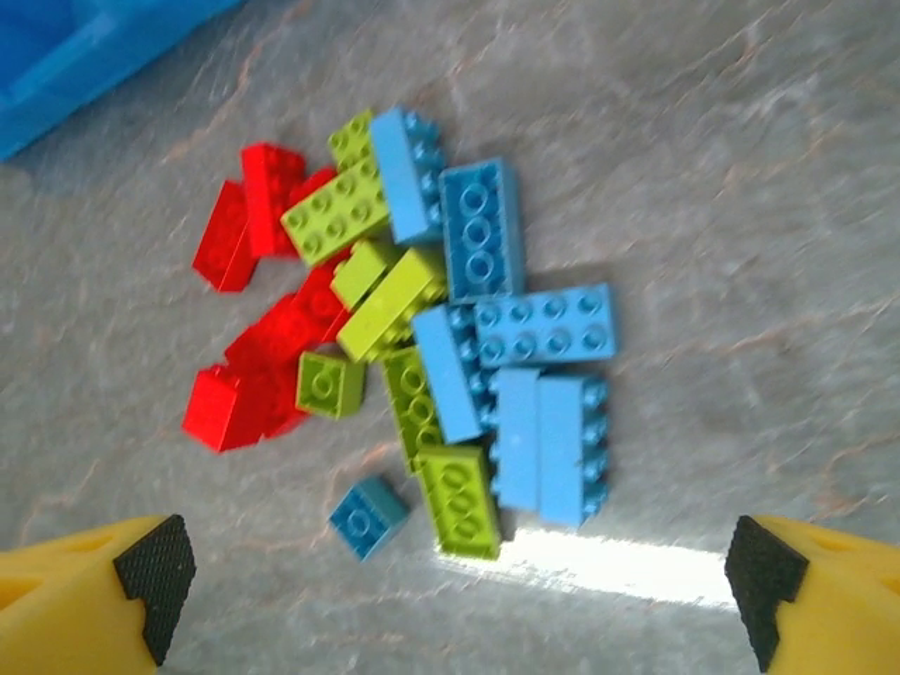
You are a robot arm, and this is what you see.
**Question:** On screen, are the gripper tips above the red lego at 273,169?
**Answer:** No.

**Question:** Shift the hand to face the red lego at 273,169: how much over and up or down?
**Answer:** It needs 4.2 in to the left and 0.8 in up.

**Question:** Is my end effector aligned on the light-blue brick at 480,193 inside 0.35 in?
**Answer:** no

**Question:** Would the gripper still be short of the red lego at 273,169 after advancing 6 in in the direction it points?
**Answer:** yes

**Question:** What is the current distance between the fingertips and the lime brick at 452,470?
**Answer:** 6.8 in in a straight line.

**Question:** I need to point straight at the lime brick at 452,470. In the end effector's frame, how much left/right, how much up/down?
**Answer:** The sideways and vertical offset from the gripper's axis to the lime brick at 452,470 is 0.1 in to the left and 4.0 in down.

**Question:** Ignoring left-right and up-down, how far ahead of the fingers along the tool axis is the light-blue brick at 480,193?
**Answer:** About 7.8 in along the axis.

